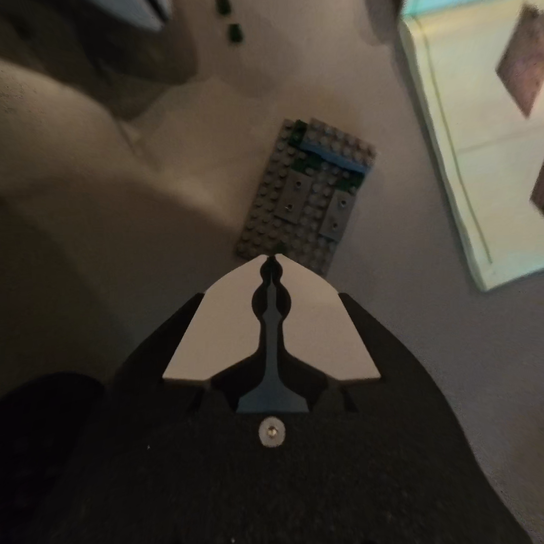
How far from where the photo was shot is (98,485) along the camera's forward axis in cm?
4.2

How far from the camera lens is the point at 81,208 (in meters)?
0.146

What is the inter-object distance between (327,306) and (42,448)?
17.5 cm

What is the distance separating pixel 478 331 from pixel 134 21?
0.287 meters

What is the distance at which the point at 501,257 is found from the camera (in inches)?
6.43

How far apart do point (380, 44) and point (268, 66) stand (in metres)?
0.082

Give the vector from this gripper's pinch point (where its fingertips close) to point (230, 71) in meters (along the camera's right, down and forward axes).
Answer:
(-0.028, -0.126, 0.009)

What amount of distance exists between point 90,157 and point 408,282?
229 millimetres

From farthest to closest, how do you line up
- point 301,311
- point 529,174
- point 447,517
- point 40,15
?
point 529,174 → point 40,15 → point 301,311 → point 447,517

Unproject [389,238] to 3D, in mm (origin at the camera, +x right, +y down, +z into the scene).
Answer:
(84, -23, 162)

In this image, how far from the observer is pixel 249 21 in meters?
0.154

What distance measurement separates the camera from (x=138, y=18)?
0.387ft

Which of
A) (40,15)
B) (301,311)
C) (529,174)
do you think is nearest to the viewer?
(301,311)

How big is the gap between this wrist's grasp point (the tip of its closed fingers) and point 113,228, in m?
0.104

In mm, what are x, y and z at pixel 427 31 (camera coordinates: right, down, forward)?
(107, -165, 156)

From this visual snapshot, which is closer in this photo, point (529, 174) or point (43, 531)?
point (43, 531)

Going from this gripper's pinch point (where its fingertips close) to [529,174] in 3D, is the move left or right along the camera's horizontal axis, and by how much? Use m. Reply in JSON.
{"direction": "right", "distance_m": 0.187}

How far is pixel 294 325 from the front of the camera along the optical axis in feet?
0.265

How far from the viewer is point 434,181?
16.4 centimetres

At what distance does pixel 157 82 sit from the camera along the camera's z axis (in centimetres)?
14.9

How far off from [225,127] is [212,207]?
0.180 ft

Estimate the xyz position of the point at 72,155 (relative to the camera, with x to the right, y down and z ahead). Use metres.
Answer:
(-0.127, -0.074, 0.145)

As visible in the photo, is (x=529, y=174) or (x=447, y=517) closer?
(x=447, y=517)

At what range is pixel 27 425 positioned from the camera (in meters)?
0.126

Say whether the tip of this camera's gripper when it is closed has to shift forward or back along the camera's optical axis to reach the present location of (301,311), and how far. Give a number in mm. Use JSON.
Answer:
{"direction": "back", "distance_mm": 57}
